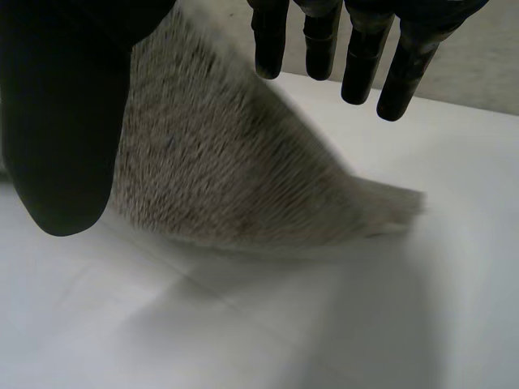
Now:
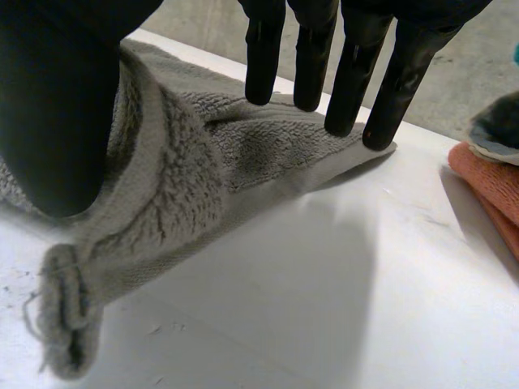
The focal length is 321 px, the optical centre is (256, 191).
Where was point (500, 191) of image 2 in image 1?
out of view
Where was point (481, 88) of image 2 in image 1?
out of view
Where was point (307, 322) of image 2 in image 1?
out of view
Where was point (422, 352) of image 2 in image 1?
out of view
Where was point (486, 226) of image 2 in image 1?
out of view
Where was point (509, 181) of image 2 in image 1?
out of view
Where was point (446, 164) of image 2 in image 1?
out of view
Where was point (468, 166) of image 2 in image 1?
out of view
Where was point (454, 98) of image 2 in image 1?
out of view
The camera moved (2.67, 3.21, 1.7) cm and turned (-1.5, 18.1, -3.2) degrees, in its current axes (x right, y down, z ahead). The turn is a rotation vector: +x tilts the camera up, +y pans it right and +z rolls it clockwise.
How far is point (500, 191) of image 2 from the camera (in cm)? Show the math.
Match in image 1: out of view, so can't triangulate
Estimated depth: about 21.1 cm
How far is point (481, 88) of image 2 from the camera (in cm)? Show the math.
Match in image 1: out of view, so can't triangulate
Estimated depth: about 50.2 cm
